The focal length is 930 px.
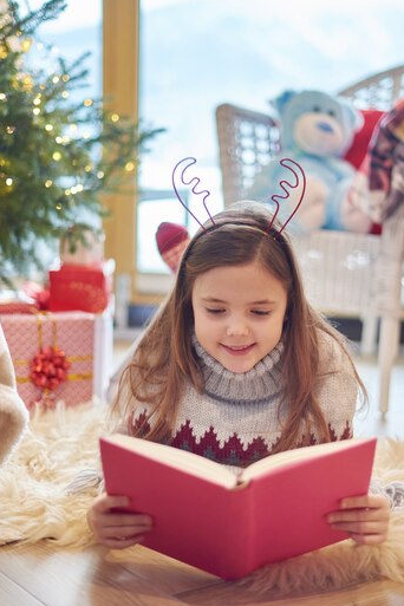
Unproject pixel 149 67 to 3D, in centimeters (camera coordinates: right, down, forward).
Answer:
(-18, -81, 320)

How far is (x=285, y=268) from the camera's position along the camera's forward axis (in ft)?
4.18

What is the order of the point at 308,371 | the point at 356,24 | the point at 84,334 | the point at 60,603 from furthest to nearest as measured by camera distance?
the point at 356,24, the point at 84,334, the point at 308,371, the point at 60,603

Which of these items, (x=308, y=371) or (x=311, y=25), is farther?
(x=311, y=25)

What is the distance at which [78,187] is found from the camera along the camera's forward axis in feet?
6.94

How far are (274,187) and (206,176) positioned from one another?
107 cm

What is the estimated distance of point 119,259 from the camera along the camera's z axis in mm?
3213

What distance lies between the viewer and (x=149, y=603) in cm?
109

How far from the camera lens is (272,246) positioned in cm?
127

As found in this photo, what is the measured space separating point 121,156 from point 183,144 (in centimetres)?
104

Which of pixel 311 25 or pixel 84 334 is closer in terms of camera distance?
pixel 84 334

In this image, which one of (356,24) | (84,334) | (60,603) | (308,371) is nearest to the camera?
(60,603)

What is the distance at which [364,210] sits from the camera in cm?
213

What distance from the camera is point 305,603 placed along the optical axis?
110 cm

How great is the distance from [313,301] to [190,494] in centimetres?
48

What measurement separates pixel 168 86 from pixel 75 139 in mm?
1165

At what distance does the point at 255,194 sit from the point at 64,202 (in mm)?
482

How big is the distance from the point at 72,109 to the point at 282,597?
1330 millimetres

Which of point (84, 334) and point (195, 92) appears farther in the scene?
point (195, 92)

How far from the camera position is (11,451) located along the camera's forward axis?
126cm

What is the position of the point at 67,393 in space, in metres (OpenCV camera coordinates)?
(-0.28, 0.19, 1.96)

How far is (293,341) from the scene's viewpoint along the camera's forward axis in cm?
131

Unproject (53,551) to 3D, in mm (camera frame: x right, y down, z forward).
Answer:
(-198, 331, 1245)
